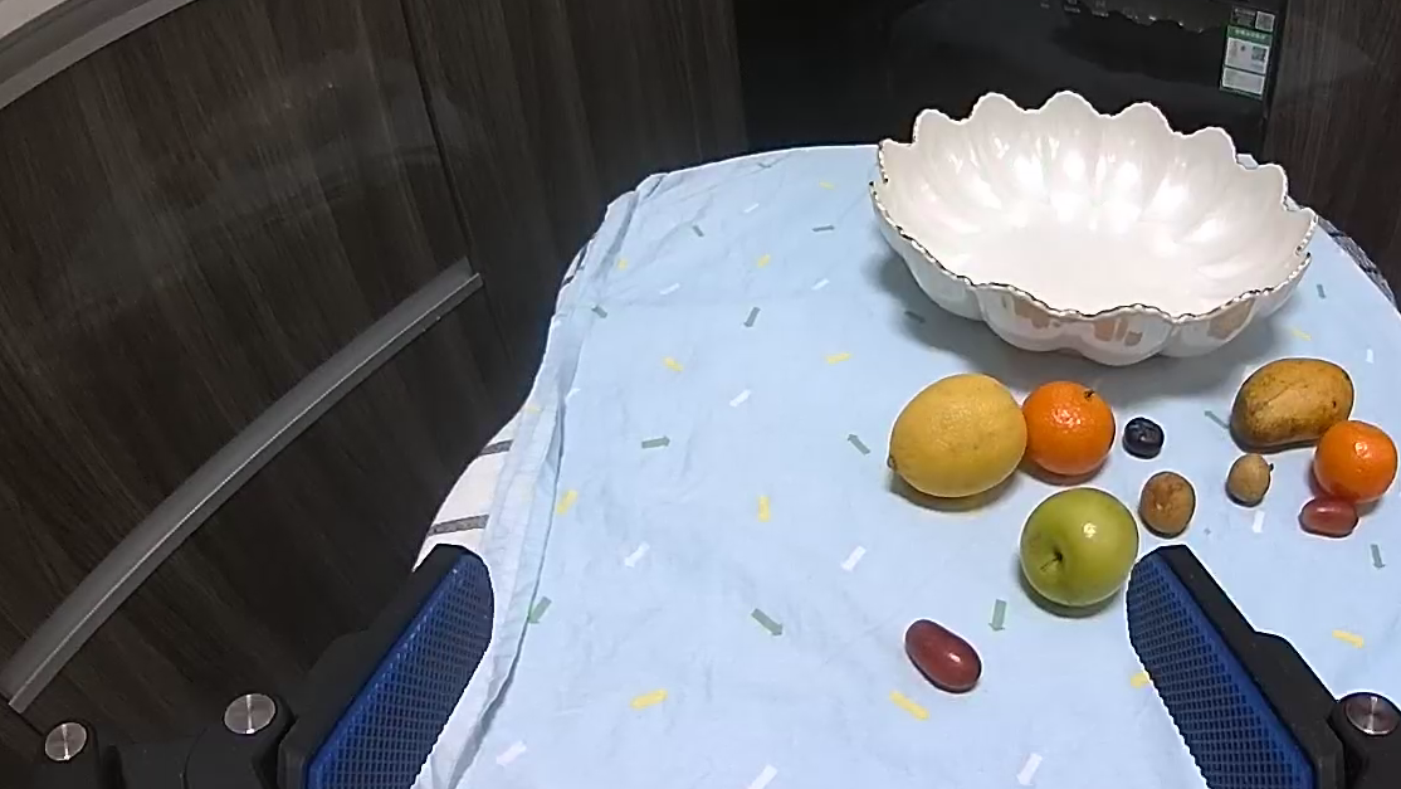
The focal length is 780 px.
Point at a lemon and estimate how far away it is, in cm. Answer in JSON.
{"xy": [961, 432], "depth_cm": 32.6}
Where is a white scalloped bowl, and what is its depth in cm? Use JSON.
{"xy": [1122, 239], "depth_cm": 51.4}
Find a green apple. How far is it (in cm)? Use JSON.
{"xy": [1080, 540], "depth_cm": 27.8}
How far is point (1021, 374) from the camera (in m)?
0.416
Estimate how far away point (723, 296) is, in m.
0.487
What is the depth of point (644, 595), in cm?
31.3
